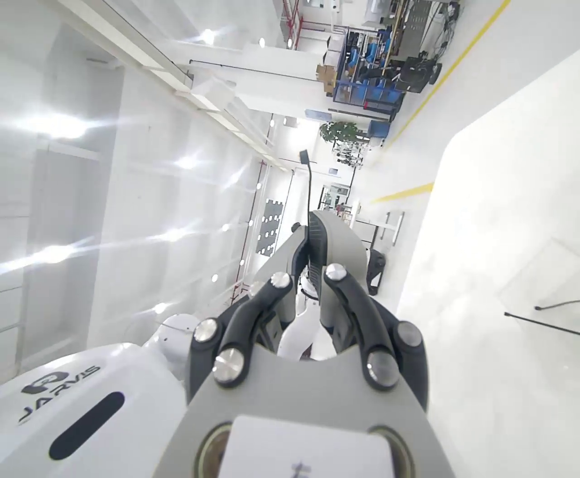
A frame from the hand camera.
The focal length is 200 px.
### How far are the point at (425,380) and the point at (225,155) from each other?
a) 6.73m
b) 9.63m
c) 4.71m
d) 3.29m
a) 6.73m

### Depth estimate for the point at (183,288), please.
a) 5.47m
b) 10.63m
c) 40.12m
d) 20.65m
a) 5.47m

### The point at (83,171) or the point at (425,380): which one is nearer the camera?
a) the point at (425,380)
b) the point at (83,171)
a) the point at (425,380)

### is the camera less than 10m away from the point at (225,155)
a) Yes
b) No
a) Yes

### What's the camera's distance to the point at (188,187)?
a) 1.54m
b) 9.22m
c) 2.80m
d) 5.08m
d) 5.08m

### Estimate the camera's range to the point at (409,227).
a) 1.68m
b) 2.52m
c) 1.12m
b) 2.52m

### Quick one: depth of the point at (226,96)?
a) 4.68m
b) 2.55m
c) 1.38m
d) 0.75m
a) 4.68m

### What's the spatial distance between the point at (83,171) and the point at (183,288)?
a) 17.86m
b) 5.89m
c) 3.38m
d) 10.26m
c) 3.38m

